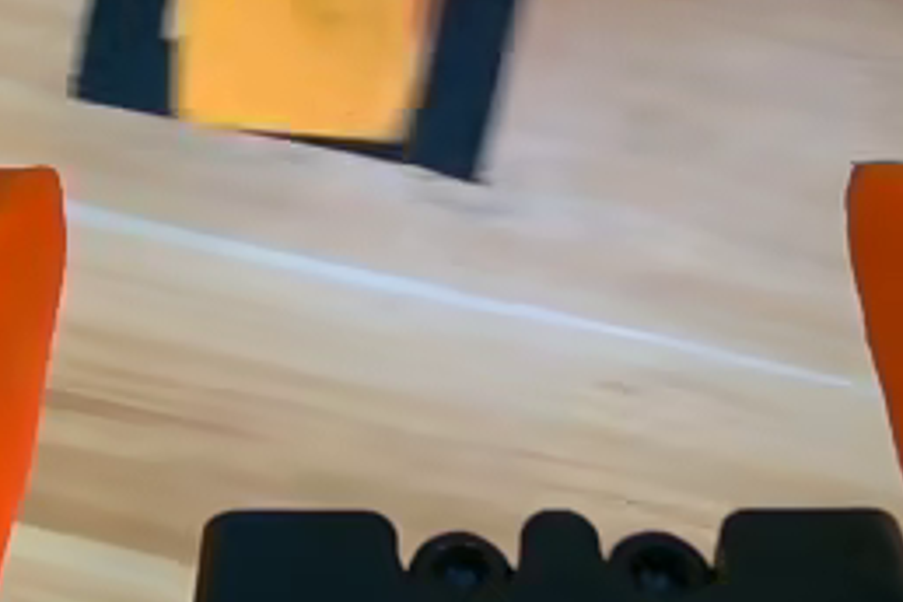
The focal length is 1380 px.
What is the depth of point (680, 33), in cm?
31.9
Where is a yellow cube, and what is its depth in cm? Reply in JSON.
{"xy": [299, 19], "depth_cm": 24.6}
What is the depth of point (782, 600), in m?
0.078
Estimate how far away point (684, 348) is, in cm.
33.7
